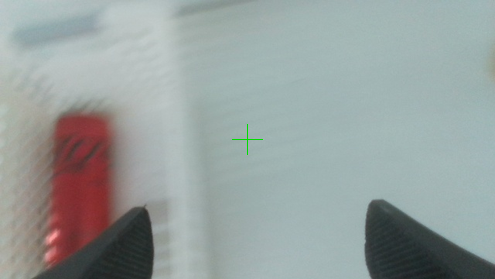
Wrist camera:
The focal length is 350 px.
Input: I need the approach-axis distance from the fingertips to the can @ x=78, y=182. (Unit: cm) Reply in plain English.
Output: 20.5 centimetres forward.
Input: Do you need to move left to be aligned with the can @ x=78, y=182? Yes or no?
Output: yes
